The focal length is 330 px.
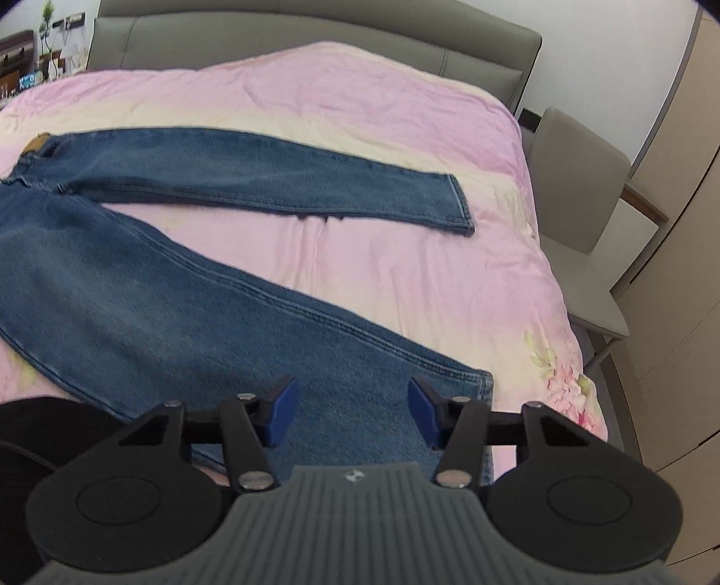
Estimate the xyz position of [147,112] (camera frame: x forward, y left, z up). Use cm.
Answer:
(58.0, 49.9, 44.1)

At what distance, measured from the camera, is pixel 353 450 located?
24.7 cm

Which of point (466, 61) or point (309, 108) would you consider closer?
point (309, 108)

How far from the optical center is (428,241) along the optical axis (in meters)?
0.470

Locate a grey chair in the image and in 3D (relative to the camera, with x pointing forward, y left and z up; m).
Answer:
(580, 189), at (0.913, -0.746, 0.374)

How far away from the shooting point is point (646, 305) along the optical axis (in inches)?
44.30

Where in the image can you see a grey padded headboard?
(314, 32)

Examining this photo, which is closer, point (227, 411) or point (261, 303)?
point (227, 411)

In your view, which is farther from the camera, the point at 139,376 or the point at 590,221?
the point at 590,221

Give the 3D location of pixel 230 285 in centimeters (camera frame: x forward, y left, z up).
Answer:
(32.9, 13.4, 1.5)

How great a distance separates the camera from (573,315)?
766mm

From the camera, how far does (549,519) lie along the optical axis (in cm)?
4.1

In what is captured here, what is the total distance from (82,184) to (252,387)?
1.404ft

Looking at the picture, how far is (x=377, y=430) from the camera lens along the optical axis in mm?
262

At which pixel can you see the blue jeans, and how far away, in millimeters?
[134,306], 280 millimeters

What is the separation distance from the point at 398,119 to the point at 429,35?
55.8cm

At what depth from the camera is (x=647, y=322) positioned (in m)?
1.102

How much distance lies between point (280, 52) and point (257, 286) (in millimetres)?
1006

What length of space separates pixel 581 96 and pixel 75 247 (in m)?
1.762

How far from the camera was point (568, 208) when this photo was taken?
963 mm

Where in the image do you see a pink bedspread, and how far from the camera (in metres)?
(405, 279), 0.405 metres
